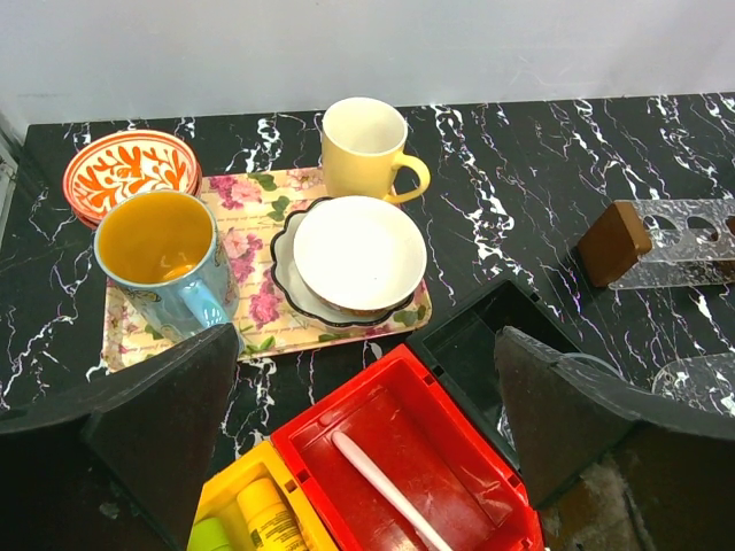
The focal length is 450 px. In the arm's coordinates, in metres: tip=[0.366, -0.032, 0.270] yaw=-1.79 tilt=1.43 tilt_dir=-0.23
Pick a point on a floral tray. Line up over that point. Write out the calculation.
Floral tray: at (250, 206)
Spot straight below the gripper: (334, 469)
Error right in the picture ~ -0.104 m
Error up in the picture ~ 0.264 m
Picture right, in the arm's axes = (cos(yaw), sin(yaw)) = (cos(-1.79), sin(-1.79)) = (-0.217, -0.976)
Picture up, in the arm's axes = (-sin(yaw), cos(yaw)) = (0.976, -0.217)
Move = error right * picture right + error up * picture up = -0.104 * (-0.217, -0.976) + 0.264 * (0.976, -0.217) = (0.280, 0.044) m
New position = tip + move = (0.366, -0.032) + (0.280, 0.044) = (0.646, 0.012) m
Distance to move = sqrt(0.280**2 + 0.044**2) = 0.283 m
Lined up to begin with (within 0.02 m)? 0.283 >= 0.02, so no
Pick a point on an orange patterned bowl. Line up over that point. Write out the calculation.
Orange patterned bowl: at (129, 163)
Spot straight below the gripper: (334, 469)
Error right in the picture ~ -0.221 m
Error up in the picture ~ 0.271 m
Picture right, in the arm's axes = (cos(yaw), sin(yaw)) = (cos(-1.79), sin(-1.79)) = (-0.217, -0.976)
Picture up, in the arm's axes = (-sin(yaw), cos(yaw)) = (0.976, -0.217)
Move = error right * picture right + error up * picture up = -0.221 * (-0.217, -0.976) + 0.271 * (0.976, -0.217) = (0.312, 0.157) m
New position = tip + move = (0.366, -0.032) + (0.312, 0.157) = (0.678, 0.125) m
Distance to move = sqrt(0.312**2 + 0.157**2) = 0.349 m
Lined up to begin with (within 0.02 m)? 0.349 >= 0.02, so no
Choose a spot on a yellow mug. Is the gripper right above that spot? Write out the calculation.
Yellow mug: at (363, 131)
Spot straight below the gripper: (334, 469)
Error right in the picture ~ 0.011 m
Error up in the picture ~ 0.304 m
Picture right, in the arm's axes = (cos(yaw), sin(yaw)) = (cos(-1.79), sin(-1.79)) = (-0.217, -0.976)
Picture up, in the arm's axes = (-sin(yaw), cos(yaw)) = (0.976, -0.217)
Move = error right * picture right + error up * picture up = 0.011 * (-0.217, -0.976) + 0.304 * (0.976, -0.217) = (0.294, -0.077) m
New position = tip + move = (0.366, -0.032) + (0.294, -0.077) = (0.660, -0.109) m
Distance to move = sqrt(0.294**2 + (-0.077)**2) = 0.304 m
Lined up (within 0.02 m)? 0.304 >= 0.02, so no
